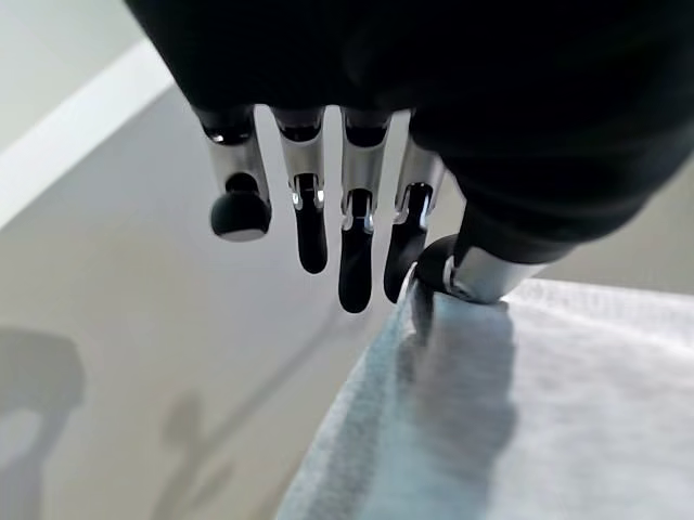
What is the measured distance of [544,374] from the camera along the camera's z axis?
10.5 centimetres

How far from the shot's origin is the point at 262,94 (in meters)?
0.074

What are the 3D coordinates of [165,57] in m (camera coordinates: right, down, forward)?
(-0.040, -0.047, 0.072)

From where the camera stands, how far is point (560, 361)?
10.8 centimetres

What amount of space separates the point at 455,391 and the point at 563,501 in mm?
36

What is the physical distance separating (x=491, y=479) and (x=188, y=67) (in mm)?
119

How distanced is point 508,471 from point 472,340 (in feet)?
0.114

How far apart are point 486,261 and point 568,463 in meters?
0.058

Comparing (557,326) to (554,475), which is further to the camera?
(557,326)

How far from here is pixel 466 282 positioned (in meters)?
0.104

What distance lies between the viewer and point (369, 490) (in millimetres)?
90

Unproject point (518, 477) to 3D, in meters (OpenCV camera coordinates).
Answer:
(0.044, 0.053, 0.091)

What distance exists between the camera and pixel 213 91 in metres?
0.075

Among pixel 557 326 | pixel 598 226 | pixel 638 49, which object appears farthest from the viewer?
pixel 557 326

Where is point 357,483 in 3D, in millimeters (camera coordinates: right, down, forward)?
(1, 54, 89)

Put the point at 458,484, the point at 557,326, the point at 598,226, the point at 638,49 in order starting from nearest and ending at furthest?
the point at 638,49
the point at 598,226
the point at 458,484
the point at 557,326

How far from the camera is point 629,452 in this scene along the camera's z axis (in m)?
0.092

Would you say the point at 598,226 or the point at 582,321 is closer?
the point at 598,226

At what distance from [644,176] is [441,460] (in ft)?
0.261

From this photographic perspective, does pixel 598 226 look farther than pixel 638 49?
Yes

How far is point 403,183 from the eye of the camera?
14.7 cm

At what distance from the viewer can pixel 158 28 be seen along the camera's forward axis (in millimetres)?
64

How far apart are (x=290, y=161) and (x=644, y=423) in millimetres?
149
